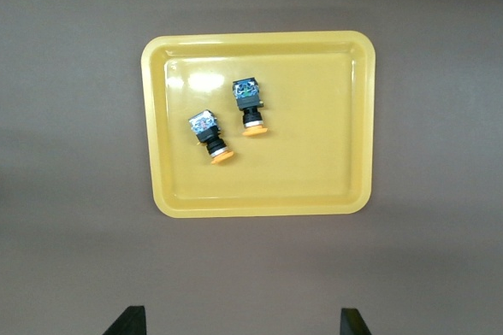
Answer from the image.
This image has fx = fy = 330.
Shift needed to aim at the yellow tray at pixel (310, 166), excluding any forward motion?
About 0.082 meters to the right and 0.063 meters up.
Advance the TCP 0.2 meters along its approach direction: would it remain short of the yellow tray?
Yes
